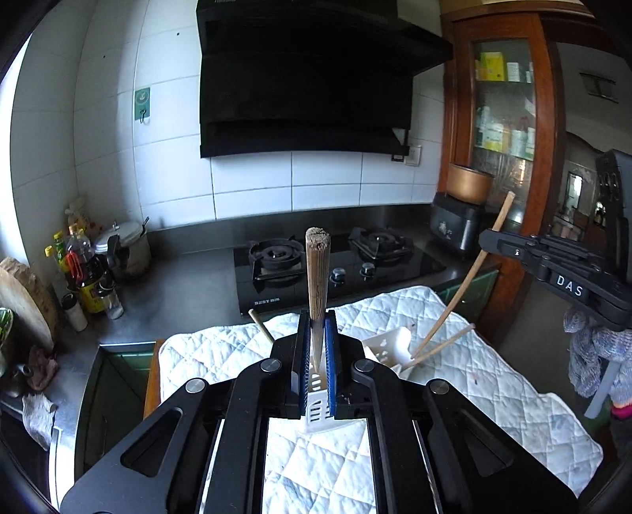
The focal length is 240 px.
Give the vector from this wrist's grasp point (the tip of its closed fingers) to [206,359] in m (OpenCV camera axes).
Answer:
(-0.235, 0.184, 0.309)

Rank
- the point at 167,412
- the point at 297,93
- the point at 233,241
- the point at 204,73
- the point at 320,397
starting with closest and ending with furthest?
1. the point at 167,412
2. the point at 320,397
3. the point at 204,73
4. the point at 297,93
5. the point at 233,241

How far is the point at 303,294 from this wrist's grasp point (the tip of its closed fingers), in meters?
0.58

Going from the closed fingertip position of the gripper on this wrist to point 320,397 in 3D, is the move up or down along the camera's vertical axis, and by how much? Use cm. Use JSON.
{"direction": "down", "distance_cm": 13.8}

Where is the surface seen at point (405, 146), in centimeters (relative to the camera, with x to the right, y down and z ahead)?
(40.8, -51.2, 101.1)

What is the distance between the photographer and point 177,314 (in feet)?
1.93

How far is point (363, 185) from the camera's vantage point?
43.25 inches

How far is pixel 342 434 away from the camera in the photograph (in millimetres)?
315

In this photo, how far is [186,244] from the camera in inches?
35.32

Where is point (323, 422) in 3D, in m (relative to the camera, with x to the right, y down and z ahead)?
(0.007, 0.251, 0.305)

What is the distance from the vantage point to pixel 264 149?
82.6 cm

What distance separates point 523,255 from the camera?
13.2 cm

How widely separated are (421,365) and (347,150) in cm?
83.0

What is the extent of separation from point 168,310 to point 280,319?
0.34m

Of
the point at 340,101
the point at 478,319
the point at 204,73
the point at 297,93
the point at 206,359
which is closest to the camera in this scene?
the point at 206,359

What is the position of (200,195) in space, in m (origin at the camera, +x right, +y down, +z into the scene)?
(-0.470, -0.240, 0.872)

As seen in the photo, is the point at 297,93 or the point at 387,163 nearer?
the point at 297,93

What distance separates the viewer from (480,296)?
3.054 ft

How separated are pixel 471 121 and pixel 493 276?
0.79 m

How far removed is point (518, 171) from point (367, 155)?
748mm

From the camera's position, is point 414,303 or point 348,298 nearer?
point 414,303

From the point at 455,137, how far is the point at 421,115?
224 millimetres

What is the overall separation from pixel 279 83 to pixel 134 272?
84.8cm

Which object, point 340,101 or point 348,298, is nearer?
point 348,298

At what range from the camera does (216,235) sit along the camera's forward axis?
0.94 metres

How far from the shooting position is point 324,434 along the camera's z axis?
315mm

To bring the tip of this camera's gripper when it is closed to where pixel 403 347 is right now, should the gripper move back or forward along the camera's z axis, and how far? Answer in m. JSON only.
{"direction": "forward", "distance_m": 0.226}
